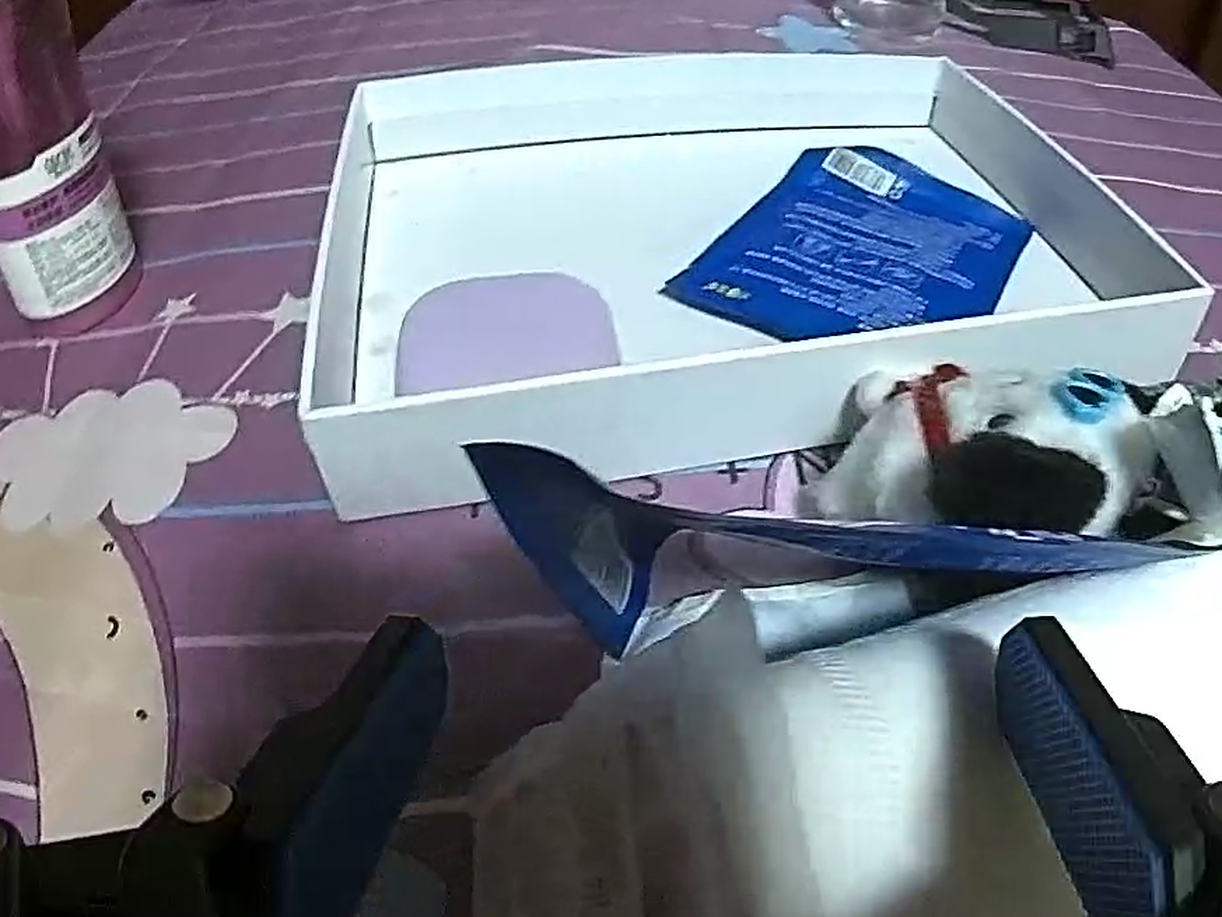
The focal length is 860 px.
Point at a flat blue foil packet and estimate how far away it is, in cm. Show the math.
Position in the image: (855, 263)
Endpoints: (743, 212), (997, 305)
Size in pixels = √((997 − 743)² + (305 − 212)²) = 270 px
True size ≈ 9.8 cm
Depth = focal length × true size / size in pixels = 860 × 9.8 / 270 = 31.2 cm
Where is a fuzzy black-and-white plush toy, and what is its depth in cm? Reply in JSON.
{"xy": [980, 451], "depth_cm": 16.3}
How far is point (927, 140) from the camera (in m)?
0.383
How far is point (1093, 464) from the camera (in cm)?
15.5
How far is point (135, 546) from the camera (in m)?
0.192
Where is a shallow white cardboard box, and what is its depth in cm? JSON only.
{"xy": [701, 424], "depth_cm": 21.4}
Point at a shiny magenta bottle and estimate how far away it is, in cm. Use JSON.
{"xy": [24, 130], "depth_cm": 20.3}
